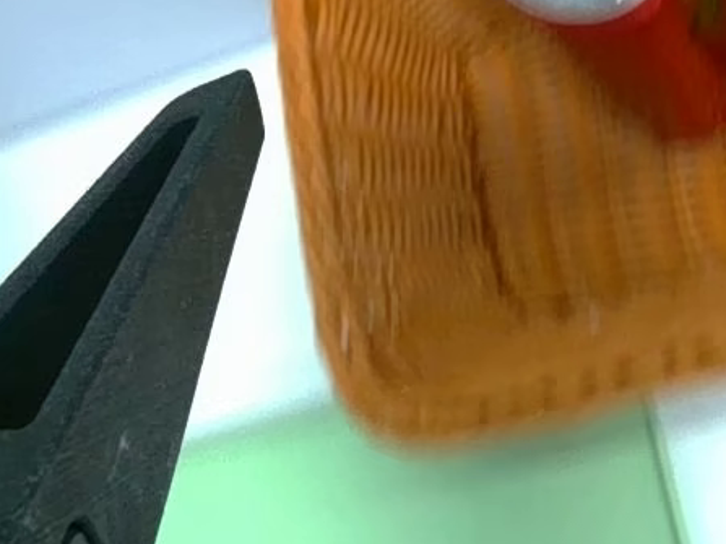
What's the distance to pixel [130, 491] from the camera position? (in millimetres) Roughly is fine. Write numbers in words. Ninety-two millimetres
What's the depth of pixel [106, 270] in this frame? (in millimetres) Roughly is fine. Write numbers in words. Ninety-six millimetres
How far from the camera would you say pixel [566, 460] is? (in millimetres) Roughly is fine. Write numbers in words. Three hundred ninety-one millimetres
